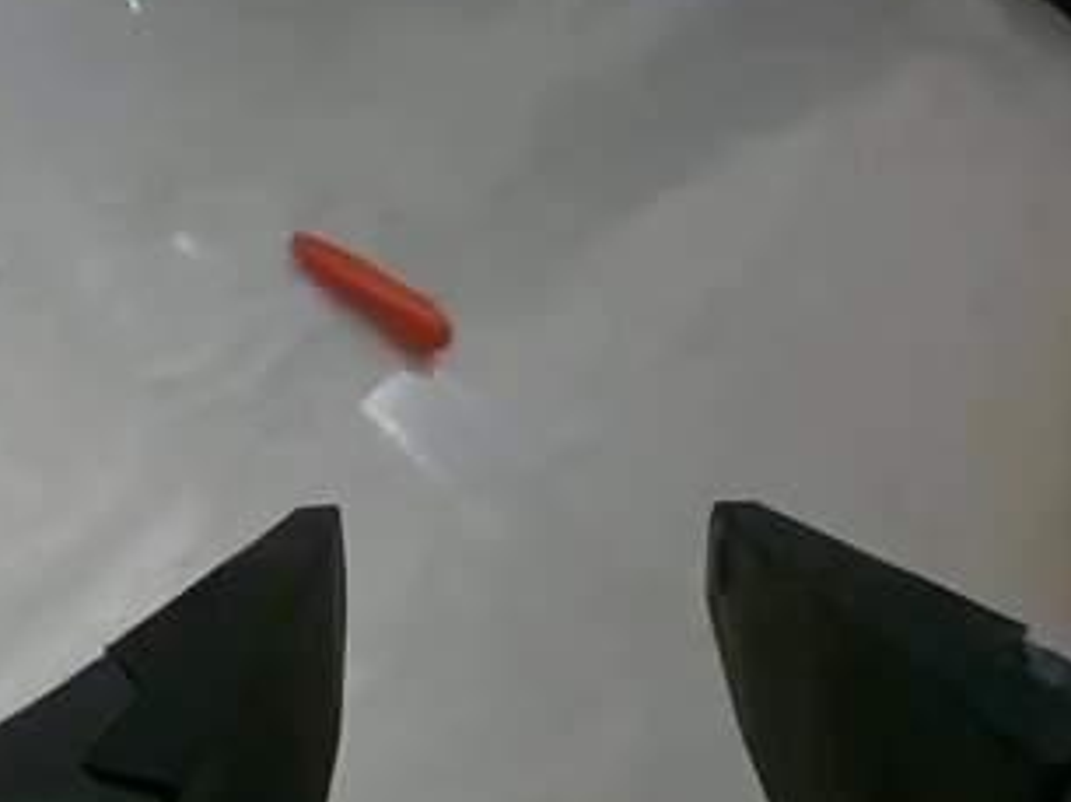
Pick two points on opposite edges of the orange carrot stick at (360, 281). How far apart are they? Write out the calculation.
Real size ≈ 5.4 cm
Edge pixels: (300, 235), (444, 345)
Size in pixels = √((444 - 300)² + (345 - 235)²) = 181 px
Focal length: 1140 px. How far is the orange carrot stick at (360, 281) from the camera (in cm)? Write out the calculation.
Depth = focal length · real size / size in pixels = 1140 · 5.4 / 181 = 34.0 cm
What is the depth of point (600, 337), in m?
0.357
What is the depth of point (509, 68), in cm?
40.4
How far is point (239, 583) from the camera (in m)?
0.086
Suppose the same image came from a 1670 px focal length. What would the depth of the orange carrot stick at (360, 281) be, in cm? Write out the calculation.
Depth = focal length · real size / size in pixels = 1670 · 5.4 / 181 = 49.8 cm
